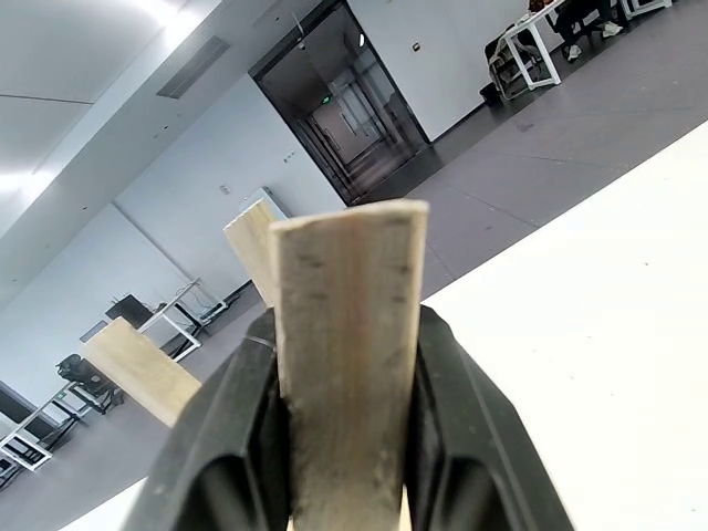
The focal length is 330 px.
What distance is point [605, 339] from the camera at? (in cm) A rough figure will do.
Close to 25 centimetres.
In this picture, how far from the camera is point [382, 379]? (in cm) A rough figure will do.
6 centimetres, roughly.
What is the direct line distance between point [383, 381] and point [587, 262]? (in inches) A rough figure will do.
Estimated: 14 inches.
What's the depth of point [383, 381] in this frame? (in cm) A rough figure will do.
Looks like 6 centimetres.
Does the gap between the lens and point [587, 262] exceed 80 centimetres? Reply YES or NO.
NO.
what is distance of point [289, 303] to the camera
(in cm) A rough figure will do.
Depth: 6 centimetres.
